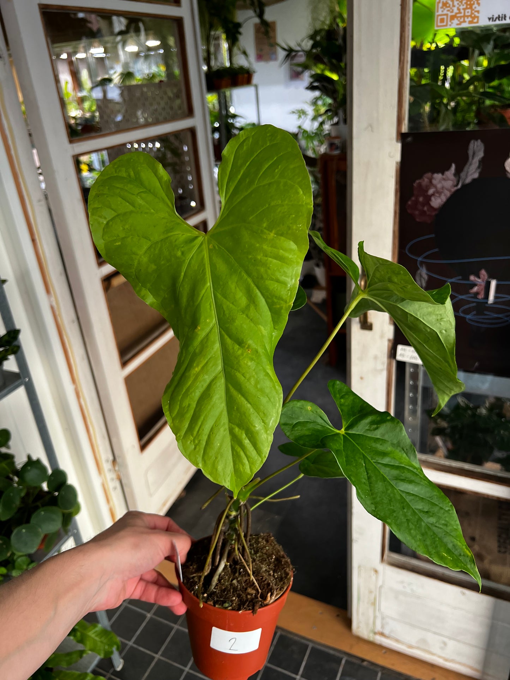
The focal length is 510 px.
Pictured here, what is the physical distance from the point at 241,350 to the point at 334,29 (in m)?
2.82

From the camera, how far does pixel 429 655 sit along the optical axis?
5.05ft

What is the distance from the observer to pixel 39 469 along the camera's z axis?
3.82 feet

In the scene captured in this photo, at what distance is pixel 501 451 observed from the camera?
4.06ft

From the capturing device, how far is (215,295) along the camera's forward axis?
0.53 metres

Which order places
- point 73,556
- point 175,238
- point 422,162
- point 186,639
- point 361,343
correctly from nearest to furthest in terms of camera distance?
point 175,238 < point 73,556 < point 422,162 < point 361,343 < point 186,639

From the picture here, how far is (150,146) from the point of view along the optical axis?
188 centimetres

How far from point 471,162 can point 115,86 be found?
125 cm

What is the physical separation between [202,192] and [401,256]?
126 cm

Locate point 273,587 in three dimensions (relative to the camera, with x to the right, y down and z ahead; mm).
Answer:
(29, 393, 808)

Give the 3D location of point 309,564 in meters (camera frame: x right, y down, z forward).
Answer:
(0.21, 0.85, 1.93)

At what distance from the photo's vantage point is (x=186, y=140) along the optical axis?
207cm

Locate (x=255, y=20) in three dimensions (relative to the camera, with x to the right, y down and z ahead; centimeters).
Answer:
(1, -296, 471)

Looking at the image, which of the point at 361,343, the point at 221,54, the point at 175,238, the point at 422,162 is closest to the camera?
the point at 175,238

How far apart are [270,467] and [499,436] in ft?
4.55

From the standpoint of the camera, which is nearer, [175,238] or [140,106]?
[175,238]

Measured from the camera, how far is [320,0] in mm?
3945

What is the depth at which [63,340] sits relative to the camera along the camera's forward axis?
1.64m

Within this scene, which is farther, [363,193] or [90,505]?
[90,505]

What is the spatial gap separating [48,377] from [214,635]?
1090mm

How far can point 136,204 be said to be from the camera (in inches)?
22.7

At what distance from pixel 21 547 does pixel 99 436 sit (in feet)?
2.45

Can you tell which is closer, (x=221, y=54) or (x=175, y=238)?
(x=175, y=238)
